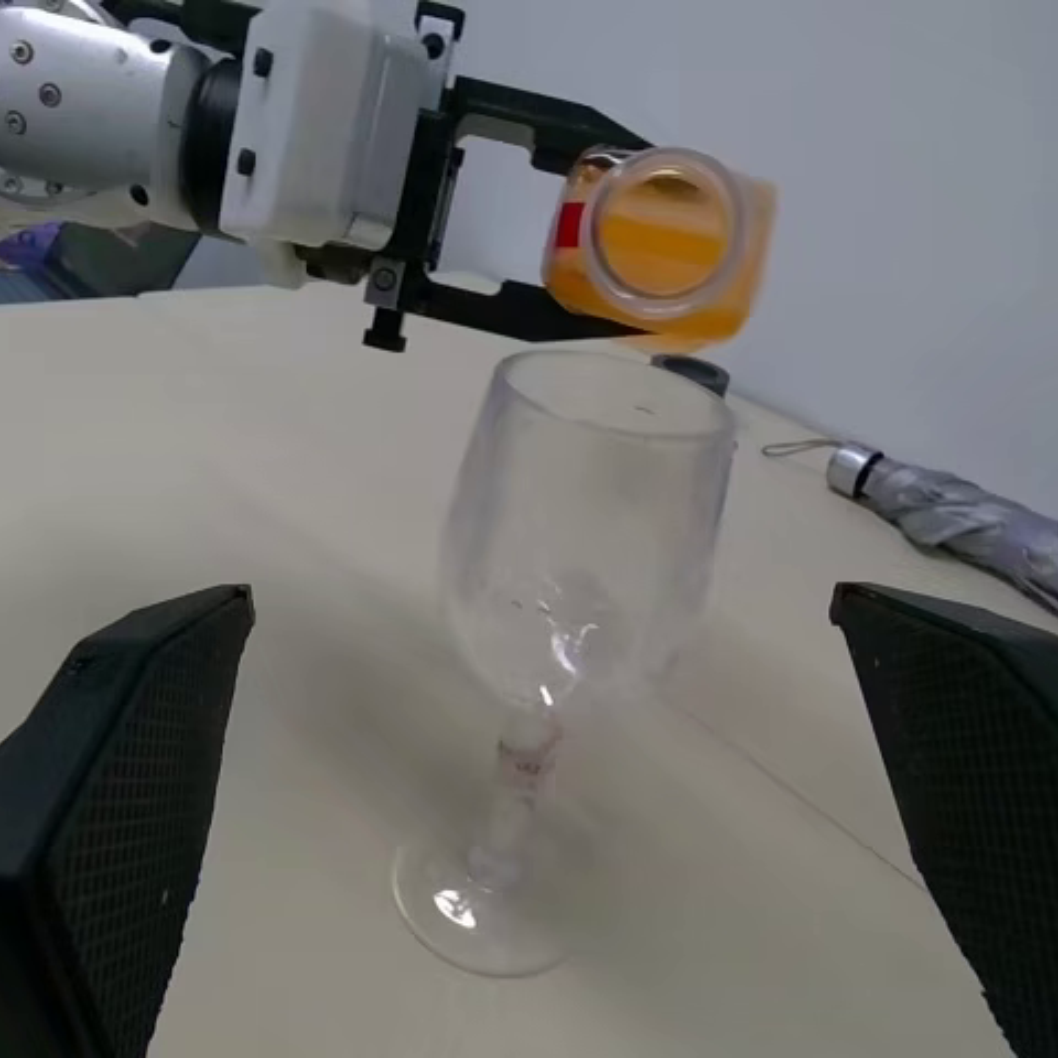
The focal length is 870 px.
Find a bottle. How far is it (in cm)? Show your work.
Pixel: (655, 252)
Edge pixels: (557, 218), (761, 274)
Apparent span = sqrt((761 - 557)**2 + (274 - 218)**2) = 212 px
Actual span ~ 5.3 cm
Depth = focal length * actual span / apparent span = 870 * 5.3 / 212 = 21.8 cm
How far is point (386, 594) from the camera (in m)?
0.420
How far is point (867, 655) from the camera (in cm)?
9.7
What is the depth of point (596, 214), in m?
0.211
